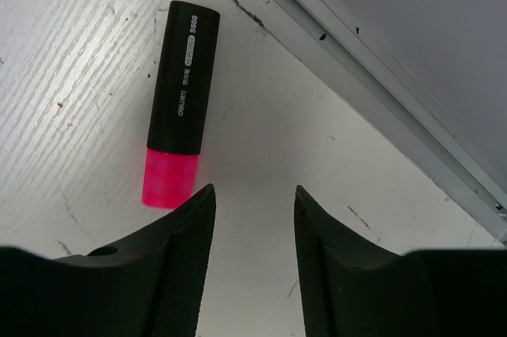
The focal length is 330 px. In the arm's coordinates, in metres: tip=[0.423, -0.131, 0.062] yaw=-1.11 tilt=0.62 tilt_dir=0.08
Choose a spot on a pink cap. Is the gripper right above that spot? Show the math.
Pink cap: at (170, 172)
Where the gripper would land: (235, 158)
Offset right in the picture: about -0.036 m
Offset up in the picture: about 0.001 m
Picture right, in the arm's axes = (cos(yaw), sin(yaw)) = (cos(-1.11), sin(-1.11)) = (0.445, -0.896)
Picture up, in the arm's axes = (-sin(yaw), cos(yaw)) = (0.896, 0.445)
Move = offset right * picture right + offset up * picture up = -0.036 * (0.445, -0.896) + 0.001 * (0.896, 0.445) = (-0.015, 0.033) m
New position = tip + move = (0.423, -0.131) + (-0.015, 0.033) = (0.408, -0.098) m
Distance to move = sqrt((-0.015)^2 + 0.033^2) = 0.036 m
Lined up (within 0.02 m)? 0.036 >= 0.02, so no
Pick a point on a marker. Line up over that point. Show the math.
Marker: at (188, 47)
Where the gripper would land: (235, 158)
Offset right in the picture: about -0.023 m
Offset up in the picture: about 0.063 m
Picture right, in the arm's axes = (cos(yaw), sin(yaw)) = (cos(-1.11), sin(-1.11)) = (0.445, -0.896)
Picture up, in the arm's axes = (-sin(yaw), cos(yaw)) = (0.896, 0.445)
Move = offset right * picture right + offset up * picture up = -0.023 * (0.445, -0.896) + 0.063 * (0.896, 0.445) = (0.046, 0.049) m
New position = tip + move = (0.423, -0.131) + (0.046, 0.049) = (0.469, -0.082) m
Distance to move = sqrt(0.046^2 + 0.049^2) = 0.067 m
Lined up to begin with (within 0.02 m)? 0.067 >= 0.02, so no
